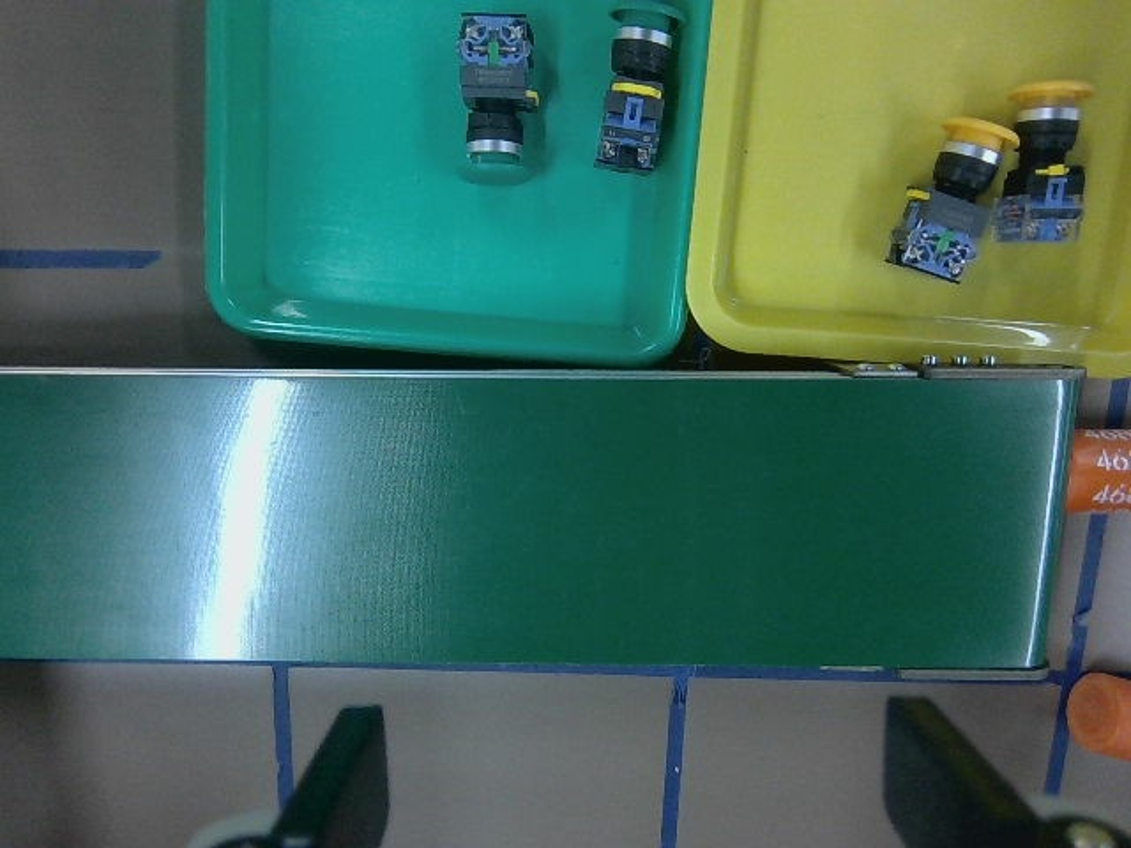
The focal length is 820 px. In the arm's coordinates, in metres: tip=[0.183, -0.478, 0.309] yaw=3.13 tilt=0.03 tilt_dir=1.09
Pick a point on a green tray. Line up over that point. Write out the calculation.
Green tray: pixel (359, 234)
Where the gripper would land: (602, 471)
Error right in the picture ≈ -0.128 m
Error up in the picture ≈ 0.123 m
Picture right, in the arm's axes = (cos(yaw), sin(yaw)) = (cos(3.13), sin(3.13)) = (-1.000, 0.012)
Picture up, in the arm's axes = (-sin(yaw), cos(yaw)) = (-0.012, -1.000)
Move = error right × picture right + error up × picture up = -0.128 × (-1.000, 0.012) + 0.123 × (-0.012, -1.000) = (0.127, -0.125) m
New position = tip + move = (0.183, -0.478) + (0.127, -0.125) = (0.310, -0.603) m
Length of the move = √(0.127² + (-0.125)²) = 0.178 m
Already lined up (within 0.02 m)? 0.178 ≥ 0.02, so no
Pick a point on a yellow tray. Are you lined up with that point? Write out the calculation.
Yellow tray: pixel (831, 92)
Where the gripper would land: (602, 471)
Error right in the picture ≈ 0.126 m
Error up in the picture ≈ 0.188 m
Picture right, in the arm's axes = (cos(yaw), sin(yaw)) = (cos(3.13), sin(3.13)) = (-1.000, 0.012)
Picture up, in the arm's axes = (-sin(yaw), cos(yaw)) = (-0.012, -1.000)
Move = error right × picture right + error up × picture up = 0.126 × (-1.000, 0.012) + 0.188 × (-0.012, -1.000) = (-0.128, -0.186) m
New position = tip + move = (0.183, -0.478) + (-0.128, -0.186) = (0.055, -0.664) m
Length of the move = √((-0.128)² + (-0.186)²) = 0.226 m
Lined up (within 0.02 m)? 0.226 ≥ 0.02, so no
